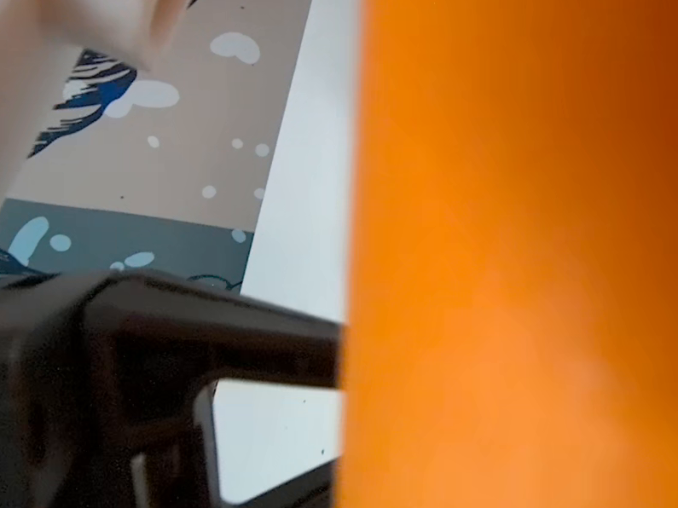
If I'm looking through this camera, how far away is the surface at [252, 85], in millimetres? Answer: 411
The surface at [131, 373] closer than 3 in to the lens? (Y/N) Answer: N
